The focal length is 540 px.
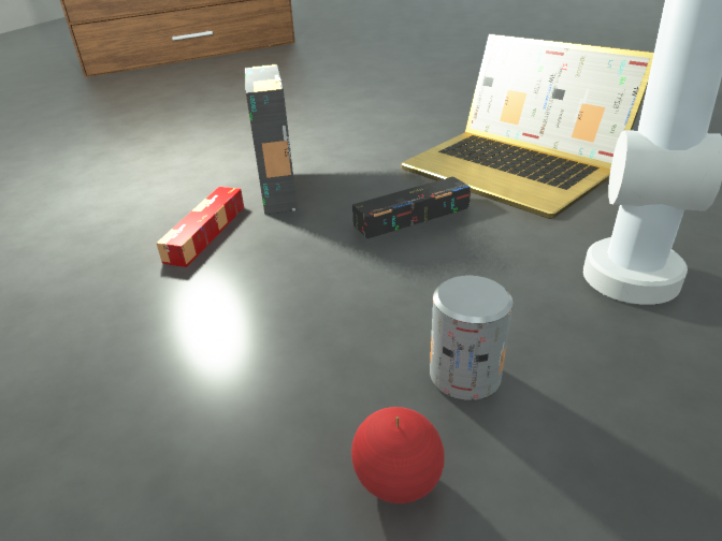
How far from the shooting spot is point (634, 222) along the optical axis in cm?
65.2

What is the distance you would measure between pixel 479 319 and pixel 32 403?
19.14 inches

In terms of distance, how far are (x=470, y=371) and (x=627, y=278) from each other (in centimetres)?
26.5

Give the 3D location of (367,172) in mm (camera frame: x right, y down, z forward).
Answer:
(13, -188, 1036)

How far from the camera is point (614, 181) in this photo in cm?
65.6

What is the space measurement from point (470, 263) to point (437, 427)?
0.295m

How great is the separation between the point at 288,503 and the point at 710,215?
756 millimetres

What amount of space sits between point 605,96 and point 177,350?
2.678ft

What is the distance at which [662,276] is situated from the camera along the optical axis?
66.8 cm

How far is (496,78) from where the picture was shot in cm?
108.6

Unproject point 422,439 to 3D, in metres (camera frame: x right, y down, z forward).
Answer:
(0.050, 0.137, 0.441)

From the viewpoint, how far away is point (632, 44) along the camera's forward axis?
171.9 centimetres

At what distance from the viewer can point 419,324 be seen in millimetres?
662

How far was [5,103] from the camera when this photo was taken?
1576 millimetres

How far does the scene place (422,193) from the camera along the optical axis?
86.5cm

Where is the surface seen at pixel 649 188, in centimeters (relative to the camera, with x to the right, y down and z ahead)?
(31.2, -8.9, 60.9)

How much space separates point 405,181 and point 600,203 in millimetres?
321

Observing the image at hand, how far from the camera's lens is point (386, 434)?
1.449 ft
